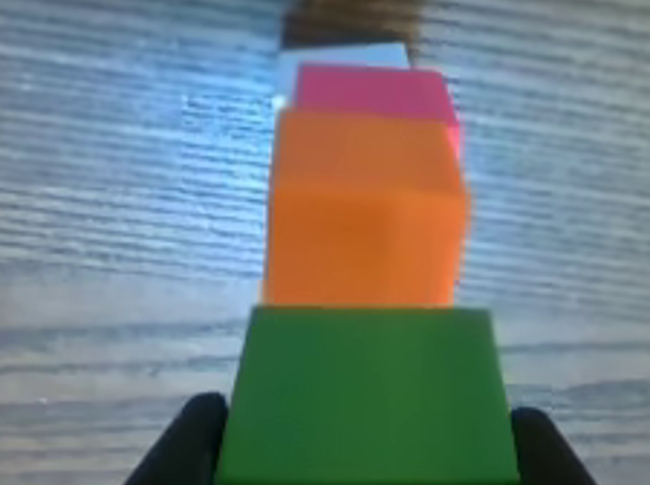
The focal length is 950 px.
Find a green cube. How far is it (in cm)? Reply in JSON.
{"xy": [371, 480], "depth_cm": 7.9}
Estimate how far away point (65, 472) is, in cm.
23.1
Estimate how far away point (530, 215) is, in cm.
20.8
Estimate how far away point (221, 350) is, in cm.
21.9
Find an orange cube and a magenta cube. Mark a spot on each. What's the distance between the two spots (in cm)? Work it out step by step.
Orange cube: at (371, 194), depth ≈ 12.5 cm
Magenta cube: at (351, 90), depth ≈ 15.1 cm
Offset in the image plane ≈ 1.6 cm
Depth offset = 15.1 − 12.5 = 2.6 cm
Distance = √(offset in the image plane² + depth offset²) = √(1.6² + 2.6²) = 3.1 cm
